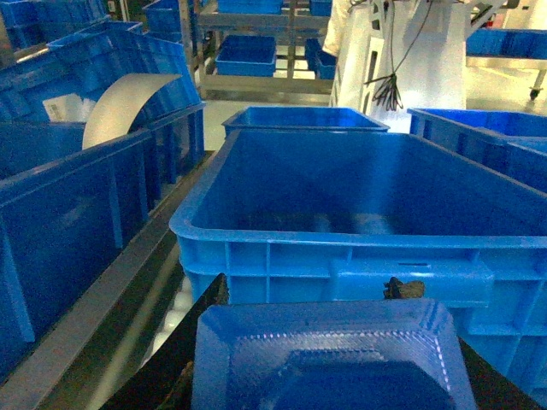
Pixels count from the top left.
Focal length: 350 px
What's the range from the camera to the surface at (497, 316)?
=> ~0.245 metres.
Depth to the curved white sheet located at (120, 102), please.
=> ~0.556 metres.
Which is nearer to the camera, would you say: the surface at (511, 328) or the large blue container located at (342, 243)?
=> The large blue container located at (342, 243).
